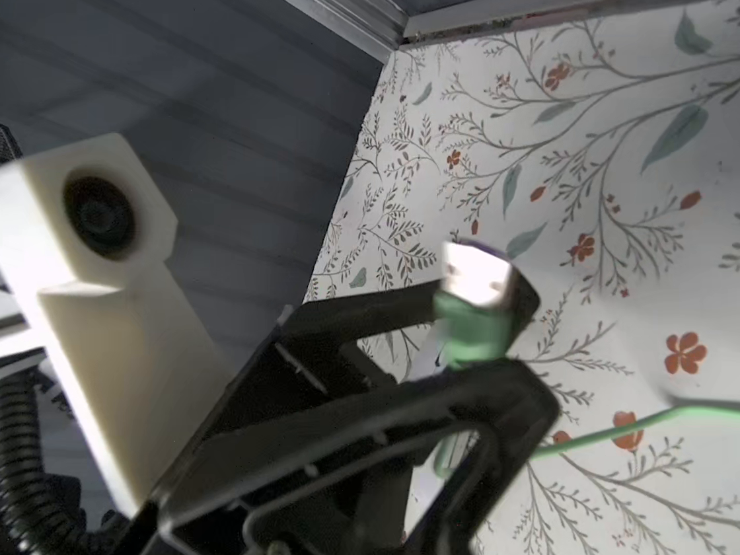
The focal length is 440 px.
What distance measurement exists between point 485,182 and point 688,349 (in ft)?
0.547

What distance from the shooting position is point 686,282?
0.576 feet

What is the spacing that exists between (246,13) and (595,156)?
0.398 m

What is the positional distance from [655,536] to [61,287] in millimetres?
211

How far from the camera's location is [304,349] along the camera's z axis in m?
0.137

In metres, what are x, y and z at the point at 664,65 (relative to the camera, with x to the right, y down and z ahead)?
(0.143, -0.095, 0.207)

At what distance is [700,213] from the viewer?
6.96 inches

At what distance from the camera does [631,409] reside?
0.182 meters

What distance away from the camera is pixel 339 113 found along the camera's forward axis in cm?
54.5

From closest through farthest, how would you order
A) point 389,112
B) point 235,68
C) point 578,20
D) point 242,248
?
point 578,20 < point 389,112 < point 235,68 < point 242,248

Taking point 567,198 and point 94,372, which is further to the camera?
point 567,198

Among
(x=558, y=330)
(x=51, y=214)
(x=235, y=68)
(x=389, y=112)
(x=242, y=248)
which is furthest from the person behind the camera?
(x=242, y=248)

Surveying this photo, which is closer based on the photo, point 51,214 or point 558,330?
point 51,214

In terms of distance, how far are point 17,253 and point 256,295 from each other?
480 millimetres

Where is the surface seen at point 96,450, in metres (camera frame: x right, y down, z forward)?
(-0.065, 0.039, 0.111)

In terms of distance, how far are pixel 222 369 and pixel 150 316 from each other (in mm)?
31

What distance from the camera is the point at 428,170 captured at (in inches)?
14.56

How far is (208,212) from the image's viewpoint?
0.524 meters

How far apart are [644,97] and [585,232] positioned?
66mm

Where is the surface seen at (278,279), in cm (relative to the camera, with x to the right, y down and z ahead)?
(-11.4, 0.3, 58.0)

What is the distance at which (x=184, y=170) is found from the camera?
0.501 m

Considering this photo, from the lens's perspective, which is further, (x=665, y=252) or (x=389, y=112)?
(x=389, y=112)

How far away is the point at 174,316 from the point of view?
13.3 cm
